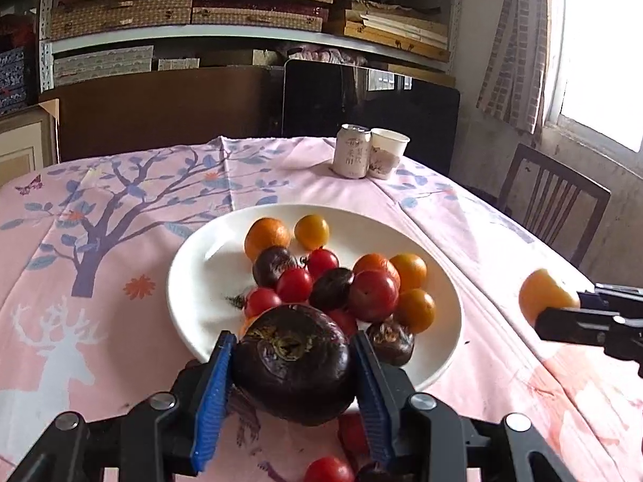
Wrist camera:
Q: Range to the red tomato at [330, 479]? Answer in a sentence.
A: I'd estimate 0.148 m.
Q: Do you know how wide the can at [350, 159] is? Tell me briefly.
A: roughly 0.062 m
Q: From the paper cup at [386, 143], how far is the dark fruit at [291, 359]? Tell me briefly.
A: Just about 0.532 m.
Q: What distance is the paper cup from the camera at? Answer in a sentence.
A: That's 0.548 m.
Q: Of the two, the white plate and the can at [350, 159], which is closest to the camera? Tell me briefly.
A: the white plate
